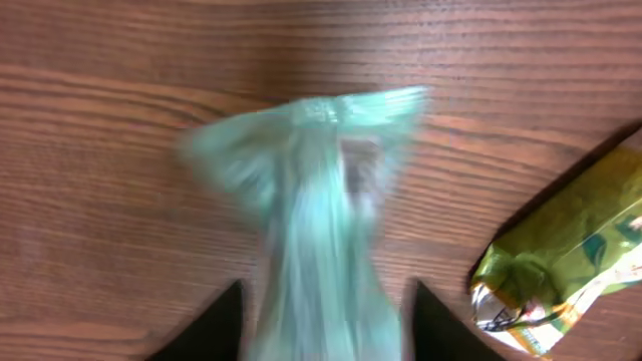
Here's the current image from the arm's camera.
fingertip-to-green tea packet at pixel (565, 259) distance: 14.0cm.
